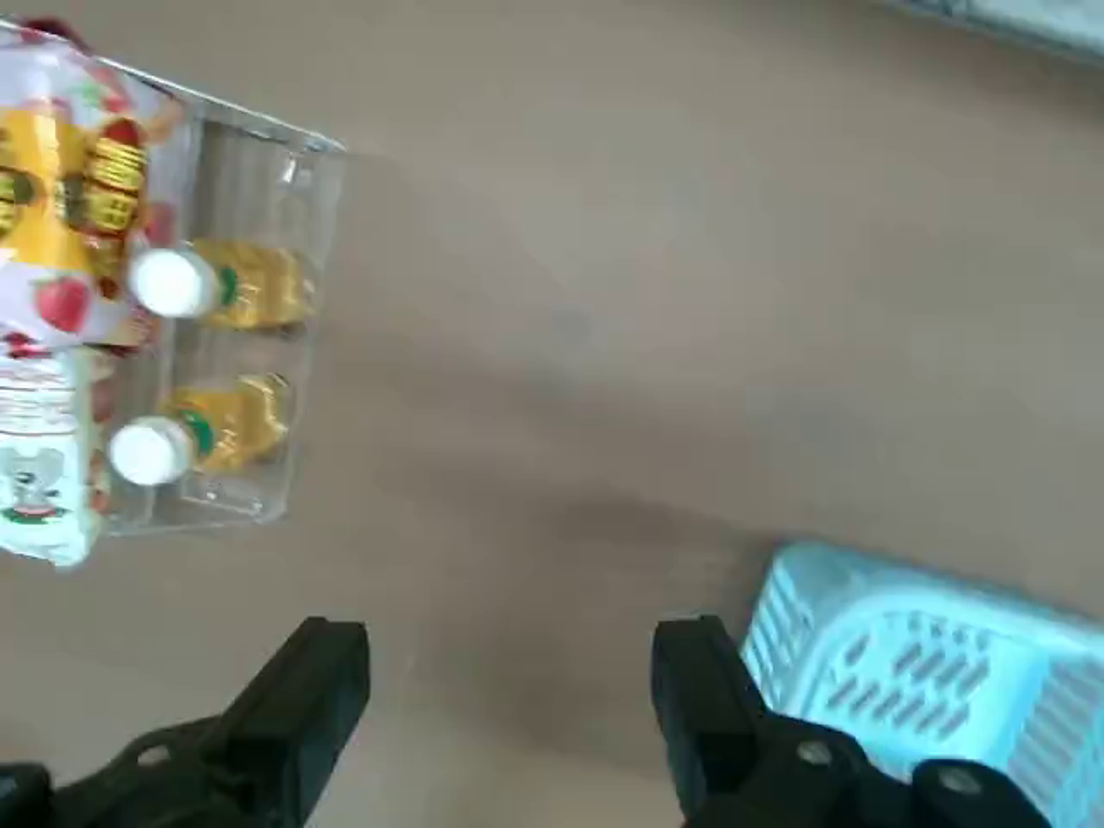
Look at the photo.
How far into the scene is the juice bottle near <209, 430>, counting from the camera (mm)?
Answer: 446 mm
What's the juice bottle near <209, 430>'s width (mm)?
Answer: 61 mm
